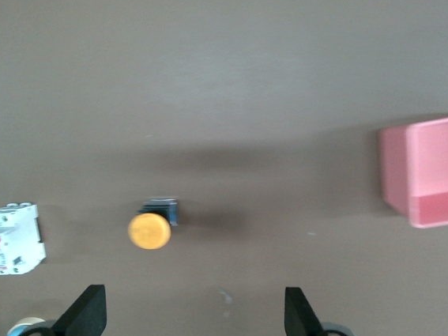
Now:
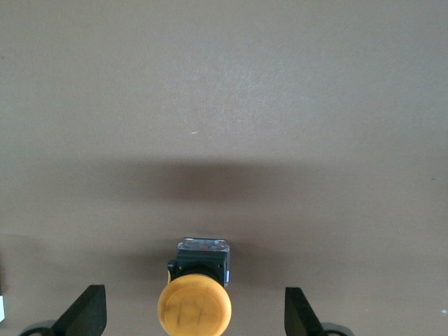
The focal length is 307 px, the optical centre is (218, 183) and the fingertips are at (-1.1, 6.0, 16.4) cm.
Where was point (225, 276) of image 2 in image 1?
[171, 217]
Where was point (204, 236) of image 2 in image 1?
[163, 197]
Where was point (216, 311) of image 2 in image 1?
[158, 230]
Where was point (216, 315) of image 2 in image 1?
[159, 232]
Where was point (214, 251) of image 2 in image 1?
[165, 204]
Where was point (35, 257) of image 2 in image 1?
[61, 217]
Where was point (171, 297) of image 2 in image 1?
[135, 224]
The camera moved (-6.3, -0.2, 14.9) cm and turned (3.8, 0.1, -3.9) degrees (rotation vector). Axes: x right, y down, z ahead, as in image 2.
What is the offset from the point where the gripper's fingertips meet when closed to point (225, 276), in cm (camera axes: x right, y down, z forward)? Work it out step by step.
Match in image 1: (171, 217)
Lens distortion: small
Corrected for the turn = (171, 217) rotated by (-3.8, -0.1, 3.9) degrees = (167, 234)
Shift in x = 167 - 225 = -58 px
Pixels from centre = 167 - 218 = -51 px
Depth = (focal length · move right - pixels from centre · move ahead) / shift = (307 · (-6.3) - (-51) · 14.9) / (-58) = (-1934.1 - (-759.9)) / (-58) = -1174.2 / (-58) = 20.2 cm
Right of the camera = (x - centre x) · depth / focal length = (225 - 218) · 20.2 / 307 = 0.5 cm
Down from the camera = (y - centre y) · depth / focal length = (276 - 183) · 20.2 / 307 = 6.1 cm
From the fingertips = (right, down, depth) - fingertips = (0.5, 6.1, 20.2) - (-1.1, 6.0, 16.4) = (1.6, 0.1, 3.8) cm
Between the fingers? no
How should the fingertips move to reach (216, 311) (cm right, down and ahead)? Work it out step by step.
Match in image 1: (158, 230)
Lens distortion: small
Corrected for the turn = (158, 230) rotated by (-3.8, -0.1, 3.9) degrees = (153, 247)
Shift in y = 247 - 311 = -64 px
Pixels from centre = 247 - 183 = 64 px
Depth = (focal length · move down - pixels from centre · move ahead) / shift = (307 · (-0.2) - 64 · 14.9) / (-64) = (-61.4 - 953.6) / (-64) = -1015 / (-64) = 15.9 cm
Right of the camera = (x - centre x) · depth / focal length = (216 - 218) · 15.9 / 307 = -0.1 cm
Down from the camera = (y - centre y) · depth / focal length = (311 - 183) · 15.9 / 307 = 6.6 cm
From the fingertips = (right, down, depth) - fingertips = (-0.1, 6.6, 15.9) - (-1.1, 6.0, 16.4) = (1.0, 0.6, -0.5) cm
Between the fingers? yes
